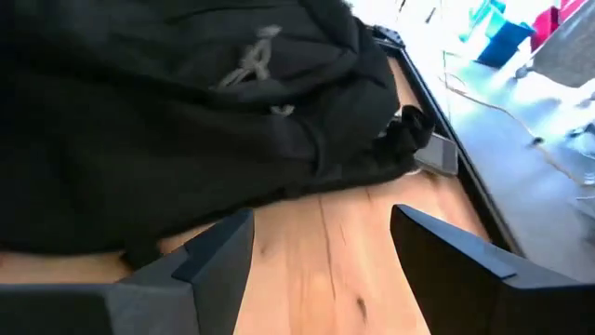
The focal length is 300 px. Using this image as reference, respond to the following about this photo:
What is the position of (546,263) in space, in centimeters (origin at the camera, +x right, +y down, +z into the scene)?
(130.1, 50.2, 156.5)

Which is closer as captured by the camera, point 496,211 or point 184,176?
point 184,176

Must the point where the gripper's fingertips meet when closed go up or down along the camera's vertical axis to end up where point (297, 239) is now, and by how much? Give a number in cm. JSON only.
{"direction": "down", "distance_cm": 5.1}

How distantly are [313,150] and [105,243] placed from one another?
18.0cm

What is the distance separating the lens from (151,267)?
62mm

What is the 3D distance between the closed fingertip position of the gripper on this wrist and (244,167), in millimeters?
154

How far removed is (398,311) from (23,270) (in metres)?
0.30

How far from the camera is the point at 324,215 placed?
1.054ft

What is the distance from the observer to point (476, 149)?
2041 mm

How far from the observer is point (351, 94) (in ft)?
0.96

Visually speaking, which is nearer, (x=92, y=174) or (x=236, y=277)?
(x=236, y=277)

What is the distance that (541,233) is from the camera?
1.71m

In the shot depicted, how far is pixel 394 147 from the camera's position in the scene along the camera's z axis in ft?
1.22

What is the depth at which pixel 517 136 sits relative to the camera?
7.708 feet

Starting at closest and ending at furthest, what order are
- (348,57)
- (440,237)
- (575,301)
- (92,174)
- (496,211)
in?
(575,301) < (440,237) < (92,174) < (348,57) < (496,211)

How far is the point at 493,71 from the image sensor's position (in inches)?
119.78

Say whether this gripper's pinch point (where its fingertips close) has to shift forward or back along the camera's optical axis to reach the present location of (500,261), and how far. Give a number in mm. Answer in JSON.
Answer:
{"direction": "back", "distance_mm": 45}

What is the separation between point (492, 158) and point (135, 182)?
231.9 centimetres

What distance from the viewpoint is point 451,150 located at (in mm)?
430

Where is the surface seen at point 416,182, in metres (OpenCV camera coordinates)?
(0.156, 0.019, 0.399)

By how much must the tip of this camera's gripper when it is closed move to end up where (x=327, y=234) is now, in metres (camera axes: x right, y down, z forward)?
(0.019, 0.049, 0.198)

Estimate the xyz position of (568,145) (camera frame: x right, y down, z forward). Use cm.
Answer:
(227.6, -19.2, 251.2)

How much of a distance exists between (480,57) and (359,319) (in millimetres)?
3644

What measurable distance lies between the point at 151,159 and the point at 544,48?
12.081 ft

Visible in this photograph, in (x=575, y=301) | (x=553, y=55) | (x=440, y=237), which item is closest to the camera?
(x=575, y=301)

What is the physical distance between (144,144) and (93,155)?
3.5 centimetres

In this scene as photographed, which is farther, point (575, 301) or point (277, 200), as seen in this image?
point (277, 200)
